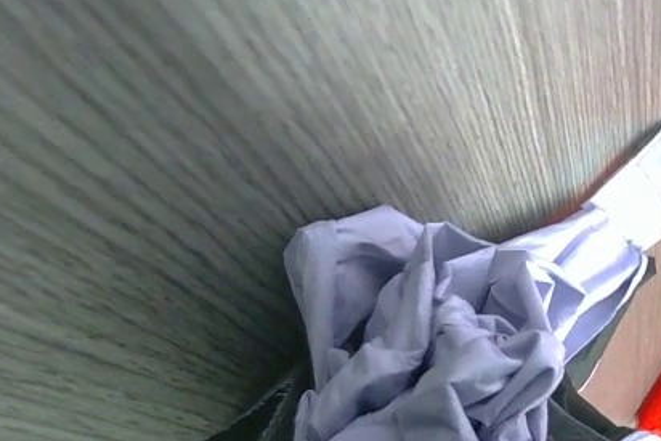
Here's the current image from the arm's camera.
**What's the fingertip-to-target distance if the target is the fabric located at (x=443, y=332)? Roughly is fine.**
41 millimeters

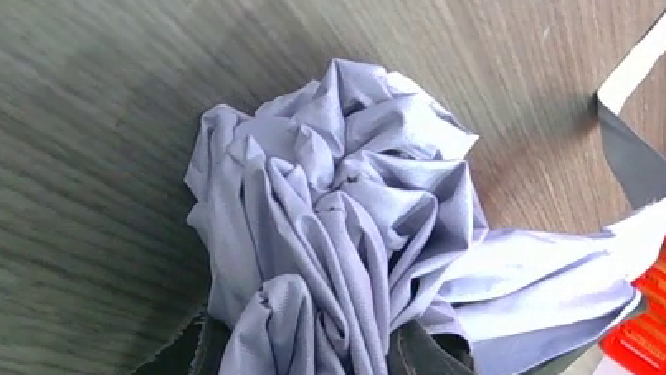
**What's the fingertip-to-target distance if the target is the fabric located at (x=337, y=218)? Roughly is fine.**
43 millimeters

